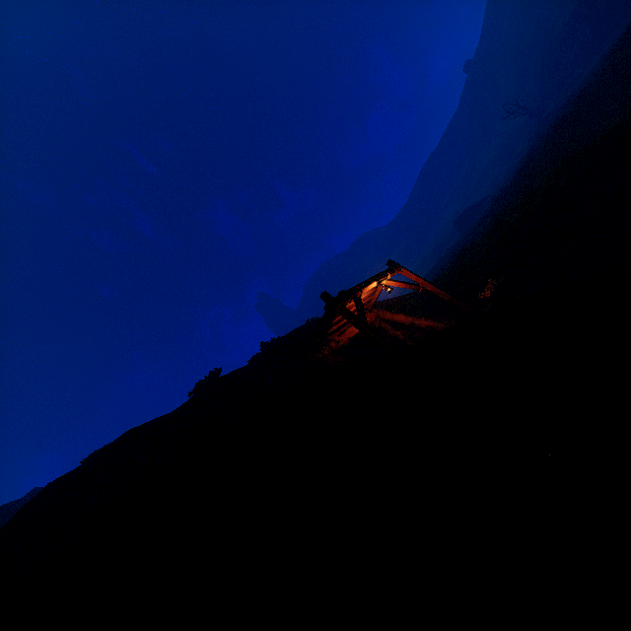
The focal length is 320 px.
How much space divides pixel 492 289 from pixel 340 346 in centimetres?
568

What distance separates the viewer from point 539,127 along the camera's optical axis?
139ft

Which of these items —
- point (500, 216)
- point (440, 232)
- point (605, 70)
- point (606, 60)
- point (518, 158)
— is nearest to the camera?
point (500, 216)

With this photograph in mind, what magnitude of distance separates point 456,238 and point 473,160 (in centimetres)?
3793

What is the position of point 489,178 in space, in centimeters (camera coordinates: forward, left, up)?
(6112, -3371, 2646)

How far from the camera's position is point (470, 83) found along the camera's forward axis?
261 ft

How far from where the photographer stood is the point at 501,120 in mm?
68625

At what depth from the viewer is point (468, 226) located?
49531 mm

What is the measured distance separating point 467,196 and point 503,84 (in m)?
21.6

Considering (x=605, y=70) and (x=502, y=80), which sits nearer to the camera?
(x=605, y=70)

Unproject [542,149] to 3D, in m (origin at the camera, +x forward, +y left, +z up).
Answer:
(25.69, -18.50, 13.53)

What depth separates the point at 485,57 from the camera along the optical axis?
69625 mm

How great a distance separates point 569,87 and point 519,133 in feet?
49.5

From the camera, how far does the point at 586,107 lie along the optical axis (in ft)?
68.2

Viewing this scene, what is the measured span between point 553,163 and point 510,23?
6711 centimetres

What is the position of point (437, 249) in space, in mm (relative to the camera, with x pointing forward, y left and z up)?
(62406, -24085, 12969)

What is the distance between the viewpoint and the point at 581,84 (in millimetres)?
33500

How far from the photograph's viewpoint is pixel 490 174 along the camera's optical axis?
201 feet

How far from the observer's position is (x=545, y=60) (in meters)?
48.1

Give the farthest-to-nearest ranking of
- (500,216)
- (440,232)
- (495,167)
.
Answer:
1. (440,232)
2. (495,167)
3. (500,216)

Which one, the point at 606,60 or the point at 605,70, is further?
the point at 606,60

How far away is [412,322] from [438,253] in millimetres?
54361
